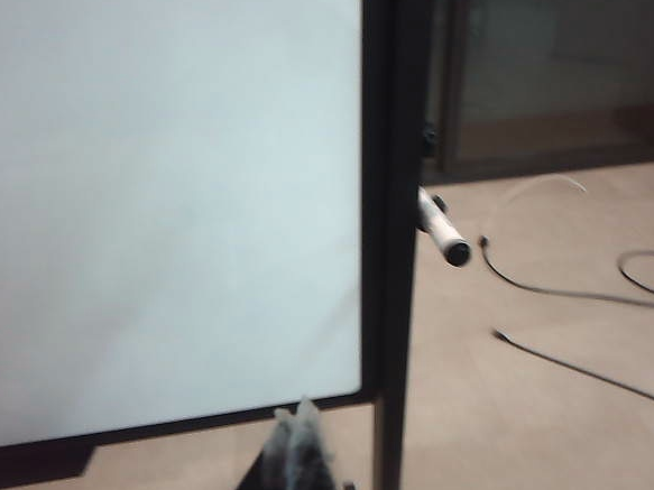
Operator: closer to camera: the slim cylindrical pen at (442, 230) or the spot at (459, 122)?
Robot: The slim cylindrical pen at (442, 230).
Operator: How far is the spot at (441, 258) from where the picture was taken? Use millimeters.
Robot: Approximately 1737 mm.
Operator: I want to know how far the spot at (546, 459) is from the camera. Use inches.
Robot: Approximately 42.4 in.
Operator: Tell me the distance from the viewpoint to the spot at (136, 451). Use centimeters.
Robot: Approximately 121.3 cm.
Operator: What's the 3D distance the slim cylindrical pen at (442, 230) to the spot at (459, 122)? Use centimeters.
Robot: Approximately 187.8 cm.
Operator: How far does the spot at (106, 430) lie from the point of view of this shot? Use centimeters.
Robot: Approximately 40.6 cm.
